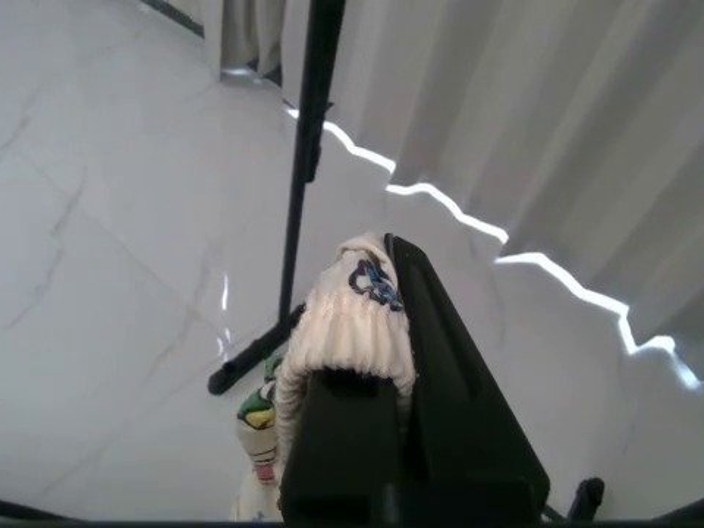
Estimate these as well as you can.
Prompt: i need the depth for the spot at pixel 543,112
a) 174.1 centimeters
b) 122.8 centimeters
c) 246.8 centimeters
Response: b) 122.8 centimeters

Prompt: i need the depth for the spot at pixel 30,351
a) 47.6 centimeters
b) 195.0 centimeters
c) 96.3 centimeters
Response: c) 96.3 centimeters

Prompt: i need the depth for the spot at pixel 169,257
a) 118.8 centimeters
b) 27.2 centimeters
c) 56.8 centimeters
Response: a) 118.8 centimeters

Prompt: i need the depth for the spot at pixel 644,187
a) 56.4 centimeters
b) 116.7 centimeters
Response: b) 116.7 centimeters

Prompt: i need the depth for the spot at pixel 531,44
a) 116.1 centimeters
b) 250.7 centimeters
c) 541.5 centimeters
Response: a) 116.1 centimeters

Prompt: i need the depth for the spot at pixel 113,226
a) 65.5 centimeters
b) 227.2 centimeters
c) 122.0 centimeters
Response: c) 122.0 centimeters

